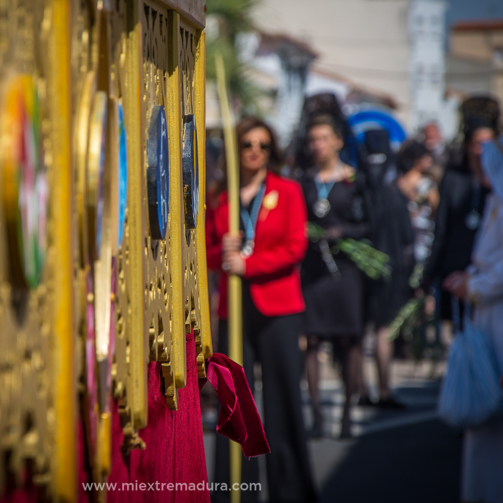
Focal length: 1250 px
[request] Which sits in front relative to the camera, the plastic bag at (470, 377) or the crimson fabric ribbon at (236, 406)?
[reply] the crimson fabric ribbon
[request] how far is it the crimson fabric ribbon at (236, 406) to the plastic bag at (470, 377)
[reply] 203.1 cm
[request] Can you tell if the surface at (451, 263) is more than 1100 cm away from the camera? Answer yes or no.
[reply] no
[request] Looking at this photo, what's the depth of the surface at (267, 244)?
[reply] 502.7 cm
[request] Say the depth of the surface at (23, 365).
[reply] 214.6 cm
